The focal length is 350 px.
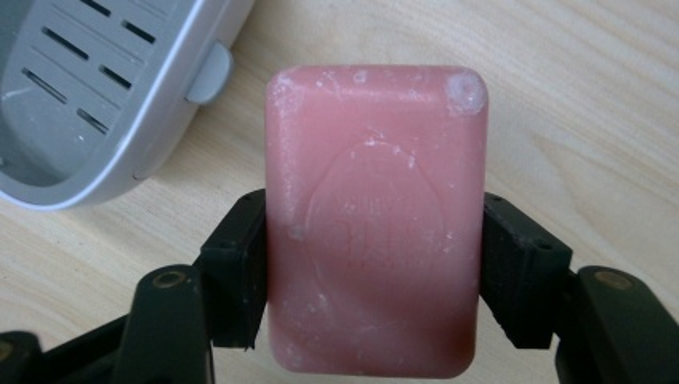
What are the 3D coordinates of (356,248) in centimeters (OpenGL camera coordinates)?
(0.4, -1.3, -7.8)

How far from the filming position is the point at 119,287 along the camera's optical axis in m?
0.159

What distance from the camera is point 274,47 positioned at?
0.484 ft

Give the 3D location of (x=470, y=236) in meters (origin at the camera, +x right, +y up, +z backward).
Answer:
(0.029, -0.010, -0.078)

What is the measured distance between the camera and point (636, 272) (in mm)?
150

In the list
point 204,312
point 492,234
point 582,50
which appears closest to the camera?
point 204,312

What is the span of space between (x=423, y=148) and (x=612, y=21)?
0.132m

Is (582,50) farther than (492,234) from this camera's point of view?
Yes

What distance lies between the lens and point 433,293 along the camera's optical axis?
0.078 m

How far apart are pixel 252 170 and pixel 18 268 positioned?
0.120 m

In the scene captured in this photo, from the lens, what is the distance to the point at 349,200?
0.076m

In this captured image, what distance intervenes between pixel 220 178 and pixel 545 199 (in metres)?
0.141

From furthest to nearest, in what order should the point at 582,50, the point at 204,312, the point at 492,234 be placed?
the point at 582,50, the point at 492,234, the point at 204,312

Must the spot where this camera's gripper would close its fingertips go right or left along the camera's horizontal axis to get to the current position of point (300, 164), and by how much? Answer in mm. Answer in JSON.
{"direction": "left", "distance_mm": 17}

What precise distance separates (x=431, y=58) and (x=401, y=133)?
0.089 m

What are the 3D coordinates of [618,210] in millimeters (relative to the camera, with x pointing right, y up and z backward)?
(120, -8, -148)

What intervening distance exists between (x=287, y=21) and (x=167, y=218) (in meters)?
0.101

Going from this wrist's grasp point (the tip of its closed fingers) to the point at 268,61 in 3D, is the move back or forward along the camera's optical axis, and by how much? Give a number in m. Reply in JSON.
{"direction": "forward", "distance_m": 0.036}

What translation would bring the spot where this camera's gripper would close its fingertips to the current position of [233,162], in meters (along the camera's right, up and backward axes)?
(-0.055, 0.019, -0.040)

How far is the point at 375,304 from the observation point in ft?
0.259

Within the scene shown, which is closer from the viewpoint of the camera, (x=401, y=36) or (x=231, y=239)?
(x=231, y=239)

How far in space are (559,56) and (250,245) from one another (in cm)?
14.8

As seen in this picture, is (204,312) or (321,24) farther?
(321,24)

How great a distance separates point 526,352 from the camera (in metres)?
0.155

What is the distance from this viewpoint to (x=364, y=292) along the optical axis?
0.258 ft

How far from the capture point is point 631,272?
5.93 inches

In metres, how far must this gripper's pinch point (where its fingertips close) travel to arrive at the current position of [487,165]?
0.068
